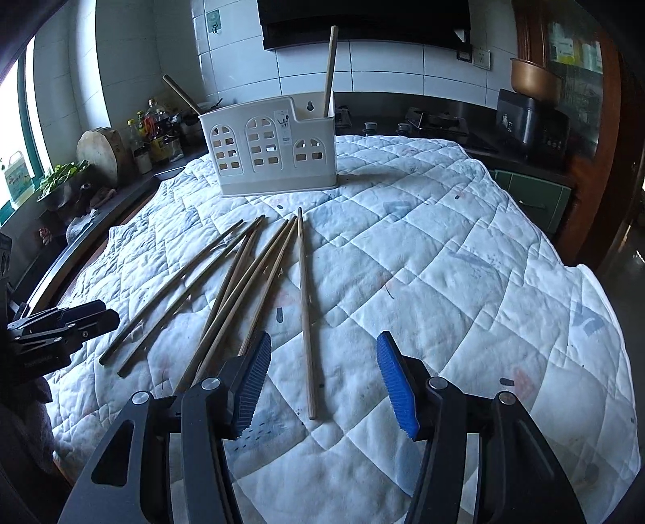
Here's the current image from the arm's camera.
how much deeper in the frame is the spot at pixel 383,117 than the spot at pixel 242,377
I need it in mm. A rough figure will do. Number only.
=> 816
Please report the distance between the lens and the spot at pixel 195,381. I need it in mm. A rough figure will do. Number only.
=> 146
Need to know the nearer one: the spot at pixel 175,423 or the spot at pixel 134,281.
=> spot at pixel 175,423
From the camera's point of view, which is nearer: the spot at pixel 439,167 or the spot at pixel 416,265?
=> spot at pixel 416,265
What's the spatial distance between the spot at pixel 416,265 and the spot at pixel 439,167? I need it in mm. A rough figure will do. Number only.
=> 288
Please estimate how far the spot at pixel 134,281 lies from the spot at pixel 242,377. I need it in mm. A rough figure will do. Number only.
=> 262
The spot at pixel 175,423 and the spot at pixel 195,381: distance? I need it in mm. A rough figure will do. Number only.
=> 97
